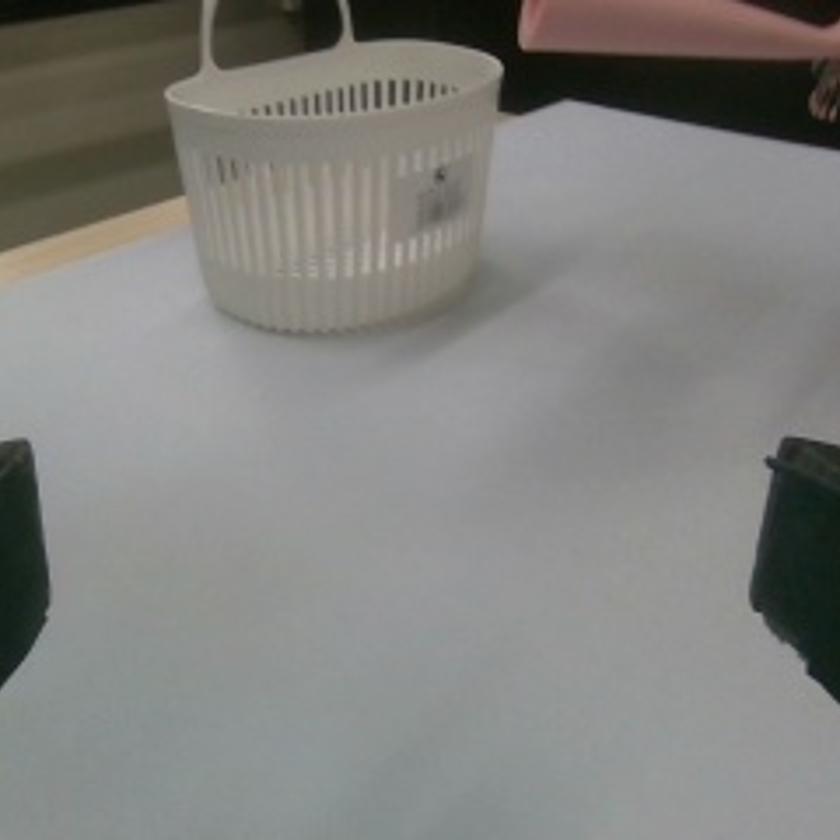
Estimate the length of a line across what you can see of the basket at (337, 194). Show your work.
True span ~ 13.7 cm
Edges: (177, 151), (483, 185)
Span in pixels = sqrt((483 - 177)**2 + (185 - 151)**2) = 308 px
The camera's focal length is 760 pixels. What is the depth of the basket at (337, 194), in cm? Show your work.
Depth = focal length * true span / span in pixels = 760 * 13.7 / 308 = 33.8 cm
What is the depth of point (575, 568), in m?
0.233
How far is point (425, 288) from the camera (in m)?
0.355
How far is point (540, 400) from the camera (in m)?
0.305
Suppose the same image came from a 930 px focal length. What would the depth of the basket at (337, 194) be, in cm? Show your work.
Depth = focal length * true span / span in pixels = 930 * 13.7 / 308 = 41.4 cm
